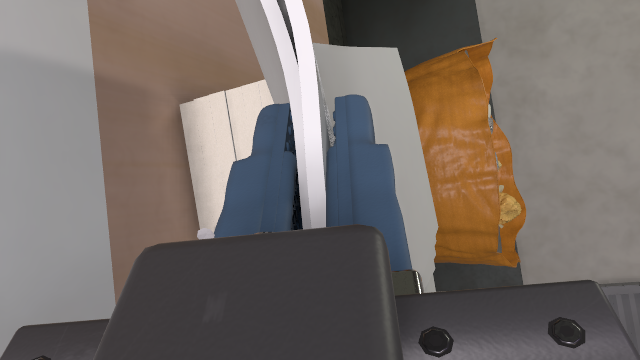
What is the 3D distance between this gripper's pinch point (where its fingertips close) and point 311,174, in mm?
44

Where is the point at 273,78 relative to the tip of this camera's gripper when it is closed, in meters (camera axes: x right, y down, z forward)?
(-0.024, -0.038, 0.089)

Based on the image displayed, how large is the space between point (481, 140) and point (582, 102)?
212.0cm

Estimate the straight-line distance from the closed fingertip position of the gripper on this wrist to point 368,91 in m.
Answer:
0.52

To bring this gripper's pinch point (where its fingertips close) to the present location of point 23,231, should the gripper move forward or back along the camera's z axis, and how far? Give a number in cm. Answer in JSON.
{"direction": "forward", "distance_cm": 19.8}

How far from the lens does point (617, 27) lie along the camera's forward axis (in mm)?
3074

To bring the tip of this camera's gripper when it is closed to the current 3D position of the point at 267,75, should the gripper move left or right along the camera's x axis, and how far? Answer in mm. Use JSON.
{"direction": "left", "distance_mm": 31}

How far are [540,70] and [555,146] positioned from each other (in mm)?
536

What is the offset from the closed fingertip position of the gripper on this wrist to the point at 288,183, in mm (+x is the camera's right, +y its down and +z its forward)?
(-7, 16, -40)

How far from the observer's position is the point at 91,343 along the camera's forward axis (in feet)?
0.25

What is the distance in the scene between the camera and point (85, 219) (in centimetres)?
40.7

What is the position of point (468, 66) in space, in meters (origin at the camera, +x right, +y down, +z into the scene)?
(0.508, -0.388, 1.608)

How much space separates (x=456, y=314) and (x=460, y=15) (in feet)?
12.25

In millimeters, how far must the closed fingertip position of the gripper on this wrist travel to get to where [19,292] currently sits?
306

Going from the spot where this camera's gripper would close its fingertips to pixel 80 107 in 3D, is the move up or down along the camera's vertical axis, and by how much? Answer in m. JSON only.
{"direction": "up", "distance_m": 0.050}

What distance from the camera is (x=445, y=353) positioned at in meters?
0.07

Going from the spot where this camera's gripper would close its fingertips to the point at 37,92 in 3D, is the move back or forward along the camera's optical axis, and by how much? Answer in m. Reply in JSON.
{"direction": "forward", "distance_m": 0.227}

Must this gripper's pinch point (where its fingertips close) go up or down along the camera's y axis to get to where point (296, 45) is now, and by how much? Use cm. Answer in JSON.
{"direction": "up", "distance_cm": 1.9}

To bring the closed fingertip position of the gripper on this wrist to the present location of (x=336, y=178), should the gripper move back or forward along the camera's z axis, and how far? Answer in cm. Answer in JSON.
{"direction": "back", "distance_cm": 4.2}

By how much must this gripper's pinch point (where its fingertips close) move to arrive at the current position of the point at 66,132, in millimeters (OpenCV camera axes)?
(-217, -26, 246)
